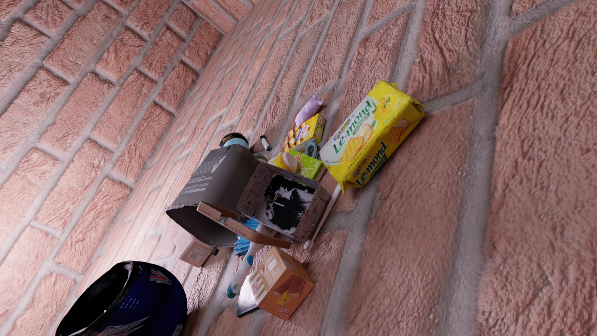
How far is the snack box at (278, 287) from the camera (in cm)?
85.7
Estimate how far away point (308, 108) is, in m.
1.26
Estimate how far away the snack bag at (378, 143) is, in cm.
90.6
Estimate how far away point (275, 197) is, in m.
1.07
